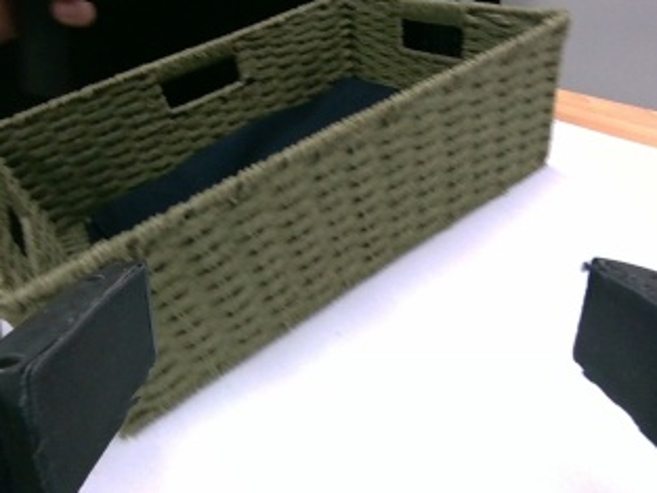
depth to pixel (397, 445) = 23.3 cm
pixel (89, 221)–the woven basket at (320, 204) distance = 27.3 cm
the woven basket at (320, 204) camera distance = 26.3 cm
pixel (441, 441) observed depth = 23.0 cm
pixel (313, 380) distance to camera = 27.0 cm
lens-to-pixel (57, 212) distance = 41.7 cm
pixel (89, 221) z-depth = 42.4 cm
